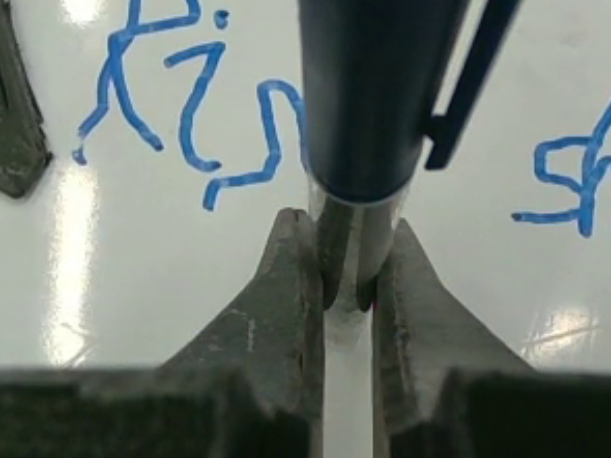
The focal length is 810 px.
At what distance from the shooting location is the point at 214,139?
199mm

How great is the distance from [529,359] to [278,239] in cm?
8.8

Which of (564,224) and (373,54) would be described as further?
(564,224)

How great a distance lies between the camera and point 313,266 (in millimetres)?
121

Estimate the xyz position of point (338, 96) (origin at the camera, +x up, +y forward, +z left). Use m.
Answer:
(0.011, 0.064, -0.003)

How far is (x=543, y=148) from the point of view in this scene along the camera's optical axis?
193mm

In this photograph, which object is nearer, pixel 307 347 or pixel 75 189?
pixel 307 347

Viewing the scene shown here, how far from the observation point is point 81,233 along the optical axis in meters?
0.201

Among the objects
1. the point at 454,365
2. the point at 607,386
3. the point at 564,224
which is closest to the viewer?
the point at 607,386

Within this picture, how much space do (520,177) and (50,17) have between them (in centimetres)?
12.2

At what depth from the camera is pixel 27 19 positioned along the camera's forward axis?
20.1 centimetres

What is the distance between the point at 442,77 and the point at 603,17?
0.484ft

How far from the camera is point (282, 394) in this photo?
79mm

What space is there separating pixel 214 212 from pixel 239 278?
1.7 cm

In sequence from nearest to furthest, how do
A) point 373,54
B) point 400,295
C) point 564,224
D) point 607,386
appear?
1. point 607,386
2. point 373,54
3. point 400,295
4. point 564,224

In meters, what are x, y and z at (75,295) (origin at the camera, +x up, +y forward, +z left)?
(-0.015, 0.201, 0.054)

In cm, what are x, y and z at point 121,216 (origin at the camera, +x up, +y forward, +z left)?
(0.3, 20.0, 4.4)

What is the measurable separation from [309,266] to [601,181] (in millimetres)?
103

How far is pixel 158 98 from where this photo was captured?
199mm

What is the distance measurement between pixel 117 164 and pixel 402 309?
118 mm

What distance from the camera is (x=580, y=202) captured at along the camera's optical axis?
192 mm

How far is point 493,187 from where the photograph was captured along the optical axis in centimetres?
19.4
